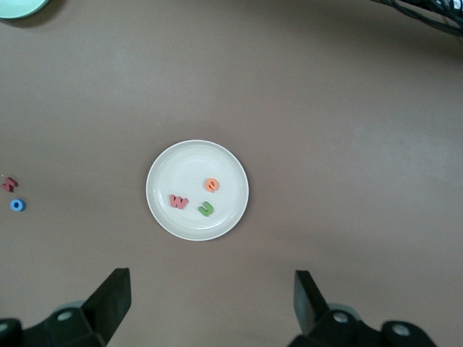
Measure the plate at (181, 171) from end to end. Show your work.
Physical size ≈ 19.9 cm
Edge pixels: (146, 190), (248, 190)
Apparent size = 248 − 146 = 102 px
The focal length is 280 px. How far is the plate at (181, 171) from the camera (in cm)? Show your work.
Distance from the camera = focal length × physical size / apparent size = 280 × 19.9 / 102 = 54.6 cm
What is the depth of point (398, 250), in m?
0.572
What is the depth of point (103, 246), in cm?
58.6
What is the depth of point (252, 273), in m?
0.585
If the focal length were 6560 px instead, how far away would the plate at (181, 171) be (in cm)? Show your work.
Distance from the camera = focal length × physical size / apparent size = 6560 × 19.9 / 102 = 1279.8 cm
